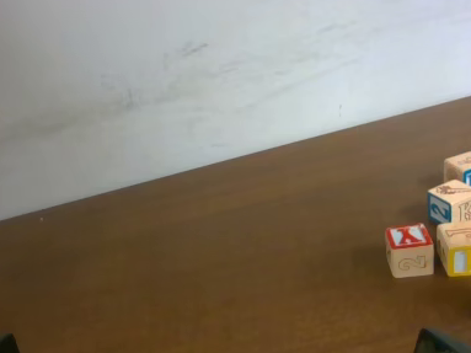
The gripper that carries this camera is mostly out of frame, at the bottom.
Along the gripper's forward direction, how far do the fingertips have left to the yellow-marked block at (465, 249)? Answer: Roughly 7.2 in.
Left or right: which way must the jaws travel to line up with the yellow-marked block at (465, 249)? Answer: Pretty sure it's right.
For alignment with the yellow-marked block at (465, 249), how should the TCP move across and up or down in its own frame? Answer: Move the gripper 7.2 in right and 3.3 in down.
